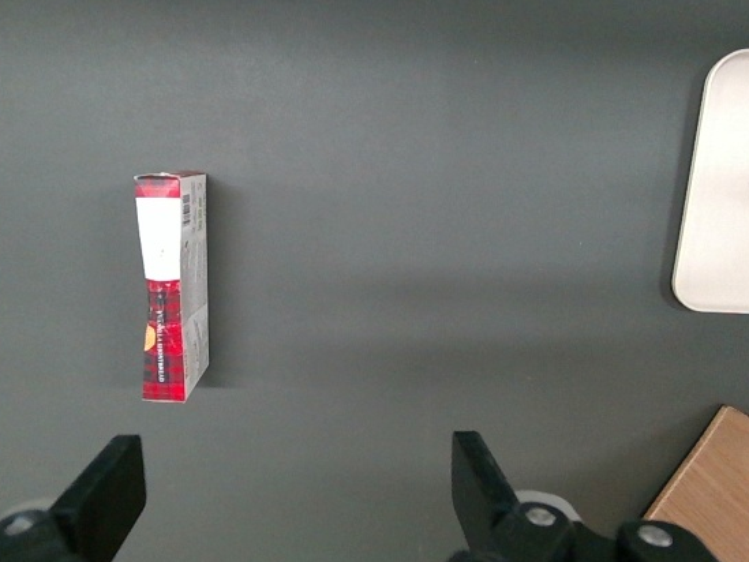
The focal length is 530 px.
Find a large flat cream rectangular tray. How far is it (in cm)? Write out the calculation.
Position in the image: (725, 180)
Edge pixels: (717, 63), (717, 313)
Size in the image = 313 - 63 = 250 px
Real size ~ 24.9 cm
Distance = focal length * real size / size in the image = 530 * 24.9 / 250 = 52.8 cm
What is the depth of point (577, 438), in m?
0.577
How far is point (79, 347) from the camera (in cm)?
55.3
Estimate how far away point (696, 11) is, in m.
0.495
